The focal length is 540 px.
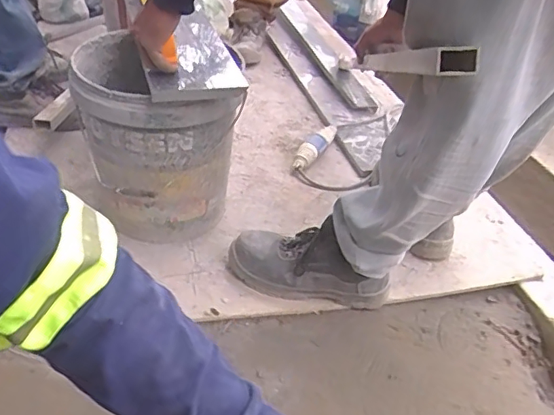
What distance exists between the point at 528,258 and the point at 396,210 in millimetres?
497

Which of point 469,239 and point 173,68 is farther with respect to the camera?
point 469,239

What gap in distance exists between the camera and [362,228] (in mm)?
818

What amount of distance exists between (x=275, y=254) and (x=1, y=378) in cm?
46.5

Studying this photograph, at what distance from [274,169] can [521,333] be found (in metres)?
0.628

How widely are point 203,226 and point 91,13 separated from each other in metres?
1.241

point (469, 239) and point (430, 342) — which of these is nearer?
point (430, 342)

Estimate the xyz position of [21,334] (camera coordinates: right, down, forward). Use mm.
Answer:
(-171, 85, 360)

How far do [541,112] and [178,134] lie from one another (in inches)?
21.71

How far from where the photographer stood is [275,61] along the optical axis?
1788mm

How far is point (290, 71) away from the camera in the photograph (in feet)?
5.670

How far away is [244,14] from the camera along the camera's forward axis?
180.8 centimetres

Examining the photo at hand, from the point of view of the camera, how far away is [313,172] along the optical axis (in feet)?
4.161

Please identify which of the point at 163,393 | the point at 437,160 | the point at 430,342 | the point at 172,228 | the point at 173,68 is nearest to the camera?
the point at 163,393

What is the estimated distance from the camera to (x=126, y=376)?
0.382 metres

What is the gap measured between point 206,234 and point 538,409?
0.657 m

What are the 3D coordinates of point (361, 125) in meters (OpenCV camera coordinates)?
(0.226, -0.221, 1.443)

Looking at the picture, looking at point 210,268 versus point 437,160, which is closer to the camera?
point 437,160

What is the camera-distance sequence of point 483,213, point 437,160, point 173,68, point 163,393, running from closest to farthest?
point 163,393 < point 437,160 < point 173,68 < point 483,213

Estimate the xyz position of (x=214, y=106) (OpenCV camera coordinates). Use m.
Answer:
(-0.101, -0.164, 0.868)

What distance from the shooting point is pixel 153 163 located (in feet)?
3.020

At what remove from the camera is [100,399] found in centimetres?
41.5

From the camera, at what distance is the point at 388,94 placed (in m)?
1.682
